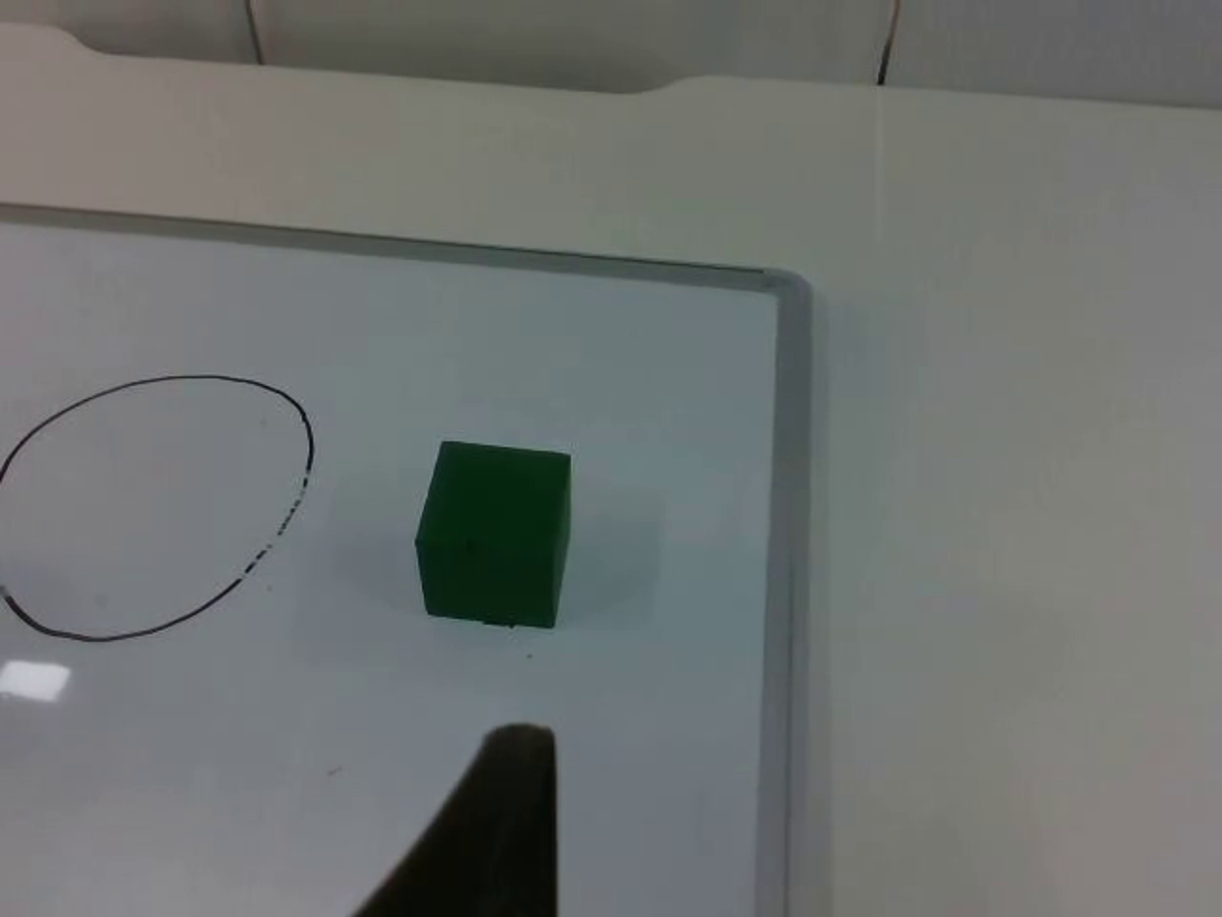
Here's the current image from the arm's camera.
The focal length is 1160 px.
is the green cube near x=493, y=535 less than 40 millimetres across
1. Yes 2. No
2.
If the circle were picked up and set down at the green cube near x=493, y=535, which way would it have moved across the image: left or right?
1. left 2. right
2.
